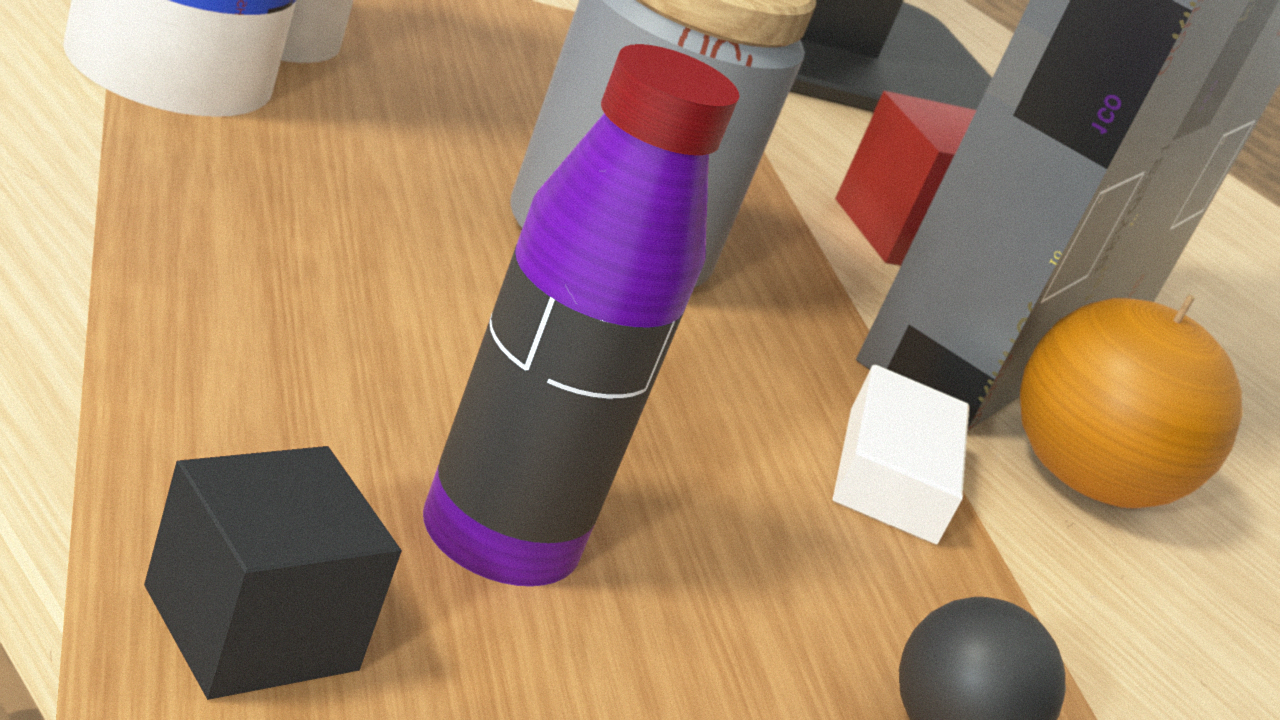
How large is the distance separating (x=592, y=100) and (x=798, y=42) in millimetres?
75

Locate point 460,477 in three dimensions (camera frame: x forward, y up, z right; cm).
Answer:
(44.3, -3.0, -4.6)

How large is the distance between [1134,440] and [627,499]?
0.176 meters

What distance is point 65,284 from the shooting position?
497 mm

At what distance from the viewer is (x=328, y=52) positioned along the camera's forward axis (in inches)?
27.11

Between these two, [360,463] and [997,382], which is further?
[997,382]

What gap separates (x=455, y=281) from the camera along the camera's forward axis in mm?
576

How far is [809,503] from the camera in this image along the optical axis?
53.5cm

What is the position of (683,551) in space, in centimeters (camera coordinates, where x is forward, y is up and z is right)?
(49.0, -5.4, 1.2)

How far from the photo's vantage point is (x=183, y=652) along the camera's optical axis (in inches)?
15.25

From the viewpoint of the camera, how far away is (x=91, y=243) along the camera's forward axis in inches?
20.45

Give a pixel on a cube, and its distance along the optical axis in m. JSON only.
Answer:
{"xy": [269, 569], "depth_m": 0.365}

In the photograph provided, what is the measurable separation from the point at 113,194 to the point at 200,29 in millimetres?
78

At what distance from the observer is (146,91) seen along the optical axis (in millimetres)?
602

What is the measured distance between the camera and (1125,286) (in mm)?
693

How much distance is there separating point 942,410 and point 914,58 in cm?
40.8

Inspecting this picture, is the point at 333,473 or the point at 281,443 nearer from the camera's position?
the point at 333,473

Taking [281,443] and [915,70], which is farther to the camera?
[915,70]
